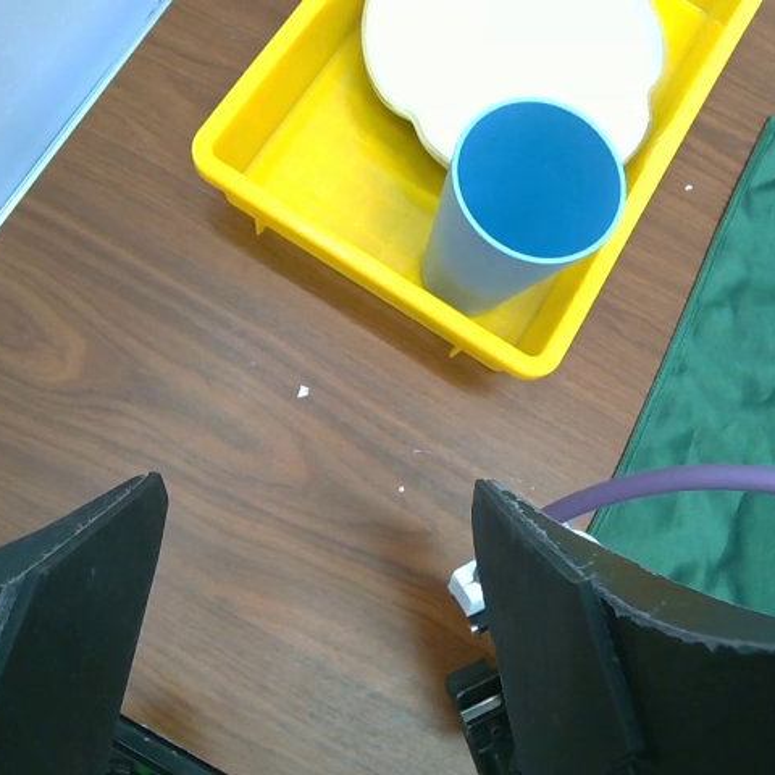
Is the gap between the fingertips and the tray seen at 310,162 smaller than 20 inches? Format: JSON
Answer: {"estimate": true}
